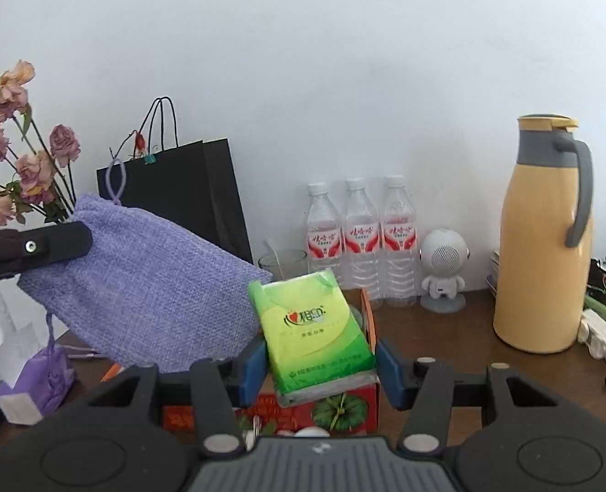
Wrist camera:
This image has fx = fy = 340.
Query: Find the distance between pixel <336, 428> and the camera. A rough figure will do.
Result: Measured from the camera, pixel <336, 428> is 312 mm away.
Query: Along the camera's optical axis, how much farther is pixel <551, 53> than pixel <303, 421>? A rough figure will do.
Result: Behind pixel <303, 421>, at a greater camera distance, sits pixel <551, 53>, by 111 mm.
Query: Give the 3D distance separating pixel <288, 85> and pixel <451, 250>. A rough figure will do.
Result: The segment joining pixel <288, 85> and pixel <451, 250> has a length of 385 mm.
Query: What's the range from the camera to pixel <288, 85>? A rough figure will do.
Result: The estimated depth of pixel <288, 85> from the camera is 536 mm.
